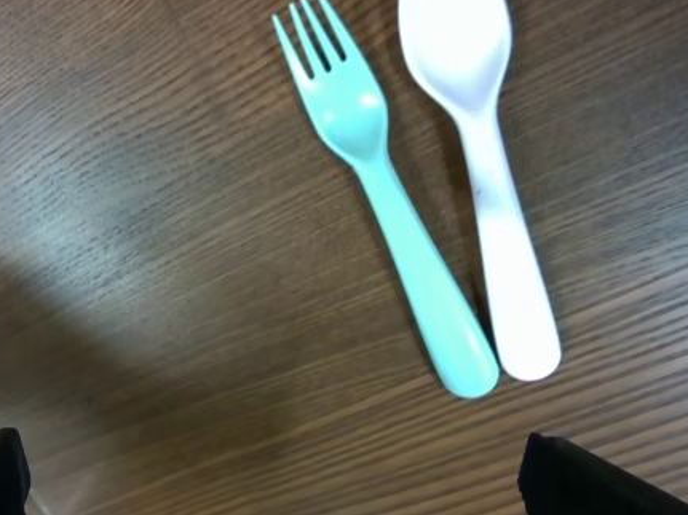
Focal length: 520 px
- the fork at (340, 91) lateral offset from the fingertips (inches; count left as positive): -0.7
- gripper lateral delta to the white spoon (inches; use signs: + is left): -2.0
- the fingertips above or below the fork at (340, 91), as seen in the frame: below
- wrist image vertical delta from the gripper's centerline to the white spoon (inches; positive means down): -3.0
